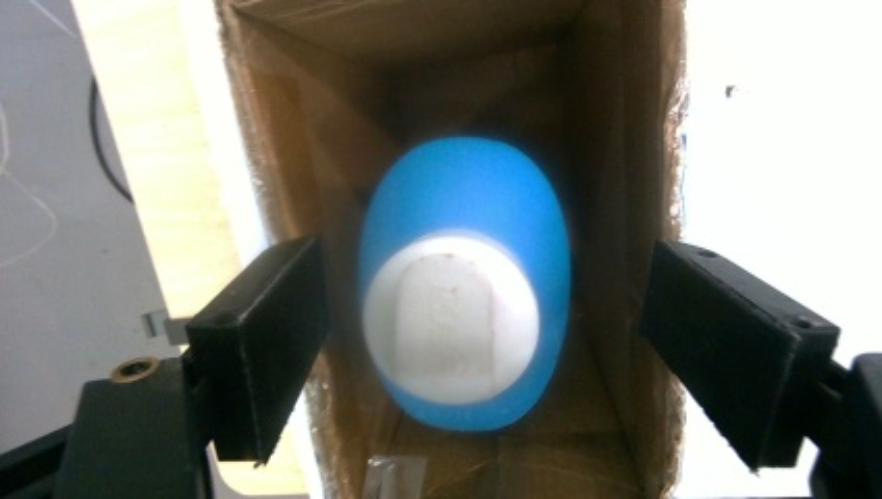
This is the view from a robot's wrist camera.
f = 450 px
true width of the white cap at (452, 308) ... 31 mm.
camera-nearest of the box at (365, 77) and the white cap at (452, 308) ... The white cap.
